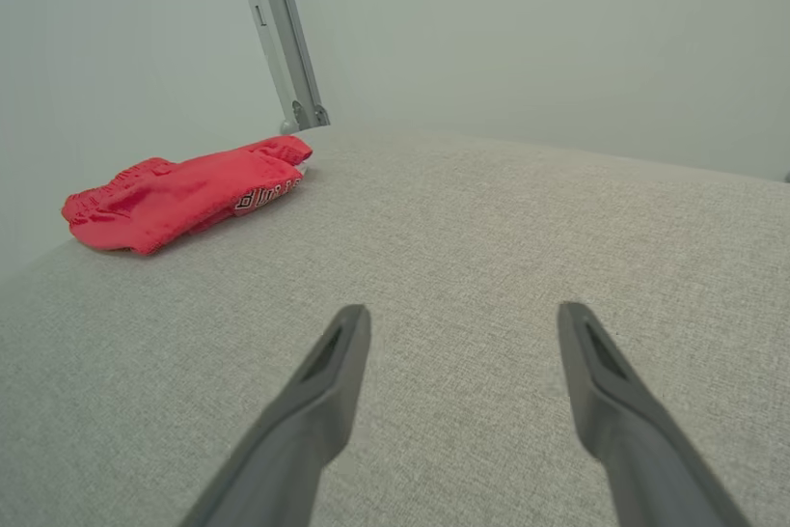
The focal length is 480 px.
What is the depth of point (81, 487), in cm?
24.1
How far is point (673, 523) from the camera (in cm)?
6.2
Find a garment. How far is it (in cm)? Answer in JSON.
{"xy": [165, 200], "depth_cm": 39.5}
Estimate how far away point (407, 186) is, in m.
0.414
